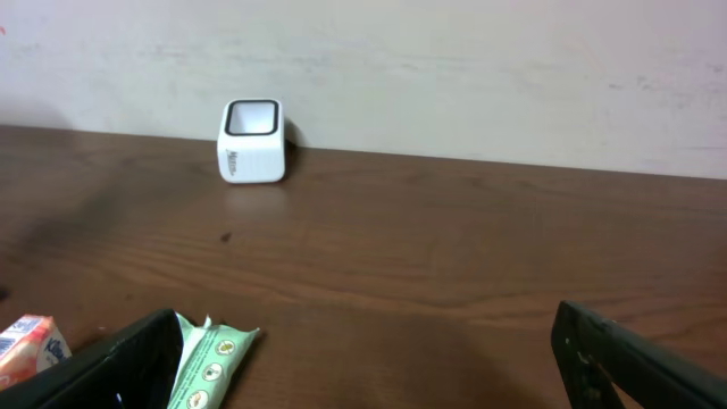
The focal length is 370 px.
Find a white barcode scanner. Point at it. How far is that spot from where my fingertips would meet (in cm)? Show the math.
Where the fingertips would meet: at (359, 338), depth ≈ 9.5 cm
White barcode scanner: at (251, 140), depth ≈ 48.7 cm
Ahead = object depth - fingertip depth = 48.7 - 9.5 = 39.2 cm
Right of the fingertips ≈ -14.3 cm
Down from the fingertips ≈ -11.8 cm
Distance = √(ahead² + right² + down²) = √(39.2² + (-14.3)² + (-11.8)²) = 43.4 cm
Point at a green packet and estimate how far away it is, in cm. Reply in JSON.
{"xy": [216, 347], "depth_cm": 25.4}
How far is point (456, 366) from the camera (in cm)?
27.6
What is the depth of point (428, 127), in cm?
59.0
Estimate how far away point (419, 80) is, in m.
0.555
